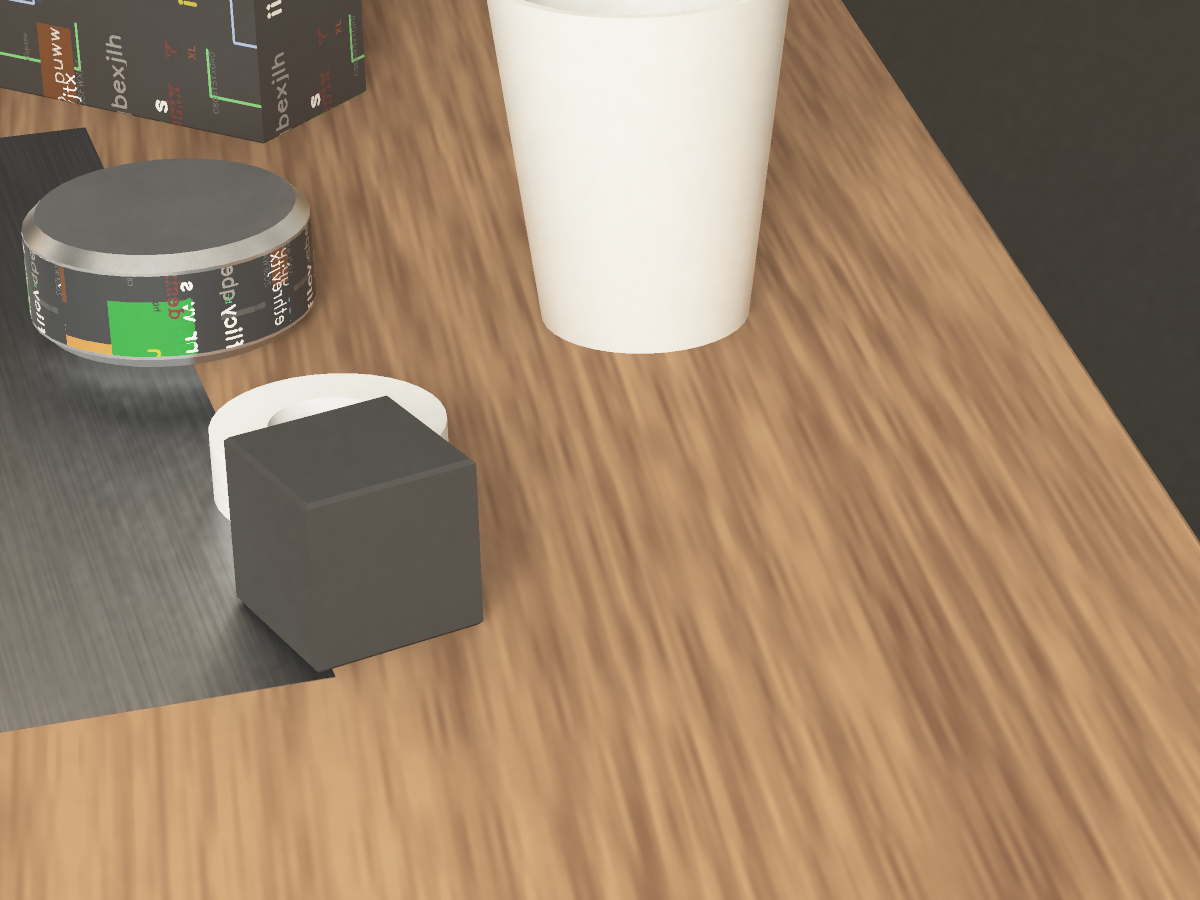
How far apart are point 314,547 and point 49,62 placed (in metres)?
0.432

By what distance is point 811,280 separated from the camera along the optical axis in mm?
1023

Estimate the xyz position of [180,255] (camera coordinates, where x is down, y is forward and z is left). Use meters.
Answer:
(-0.055, 0.963, 0.120)

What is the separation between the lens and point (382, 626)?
81.7cm

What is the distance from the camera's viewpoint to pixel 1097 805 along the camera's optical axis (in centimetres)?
75.1

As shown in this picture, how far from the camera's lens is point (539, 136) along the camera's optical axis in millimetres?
953

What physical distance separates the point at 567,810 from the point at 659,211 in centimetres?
24.8

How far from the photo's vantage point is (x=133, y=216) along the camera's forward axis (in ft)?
3.246

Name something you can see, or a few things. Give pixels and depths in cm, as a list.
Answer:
- cube (354, 532): 80.3 cm

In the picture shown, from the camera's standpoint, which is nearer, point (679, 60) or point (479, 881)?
point (479, 881)

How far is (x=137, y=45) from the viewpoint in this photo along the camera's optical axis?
3.787 ft

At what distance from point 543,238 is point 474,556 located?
17.5cm

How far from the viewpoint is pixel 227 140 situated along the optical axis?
1.145 m

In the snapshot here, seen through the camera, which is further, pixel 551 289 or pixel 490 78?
pixel 490 78

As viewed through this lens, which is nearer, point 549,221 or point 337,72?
point 549,221

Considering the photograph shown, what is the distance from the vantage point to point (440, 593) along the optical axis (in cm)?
82.2

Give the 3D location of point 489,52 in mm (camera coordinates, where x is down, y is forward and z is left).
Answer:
(-144, 1220, 40)

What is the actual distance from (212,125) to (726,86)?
269 millimetres
